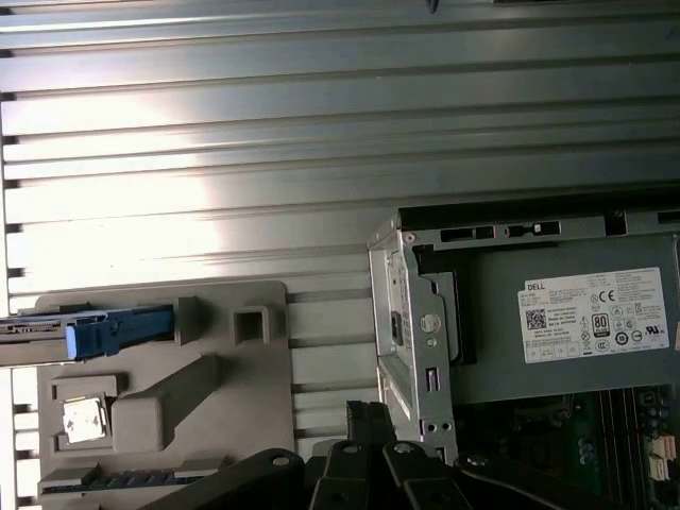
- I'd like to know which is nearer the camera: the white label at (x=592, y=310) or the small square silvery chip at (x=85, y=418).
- The white label
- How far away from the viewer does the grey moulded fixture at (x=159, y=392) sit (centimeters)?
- 23.6 centimeters
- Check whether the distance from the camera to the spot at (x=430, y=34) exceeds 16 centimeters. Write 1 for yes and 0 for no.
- 1
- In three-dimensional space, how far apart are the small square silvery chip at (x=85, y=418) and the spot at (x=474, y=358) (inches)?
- 12.7 inches
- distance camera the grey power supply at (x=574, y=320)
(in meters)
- 0.218 meters
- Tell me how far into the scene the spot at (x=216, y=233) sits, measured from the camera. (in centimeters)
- 37.5 centimeters
